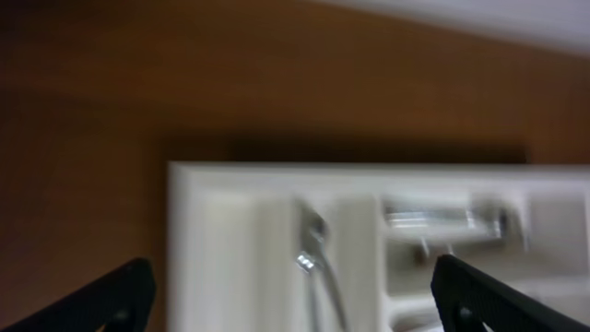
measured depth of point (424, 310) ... 0.33 m
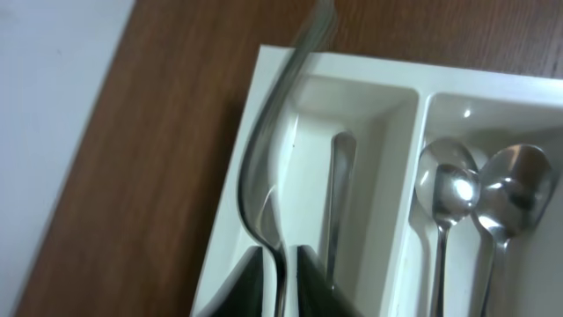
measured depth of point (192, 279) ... 0.25 m
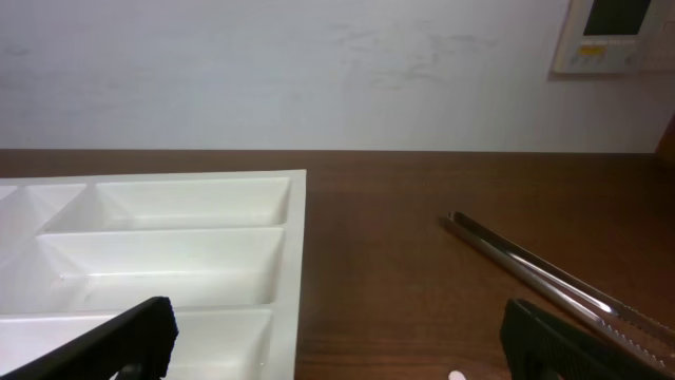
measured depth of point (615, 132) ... 0.60 m
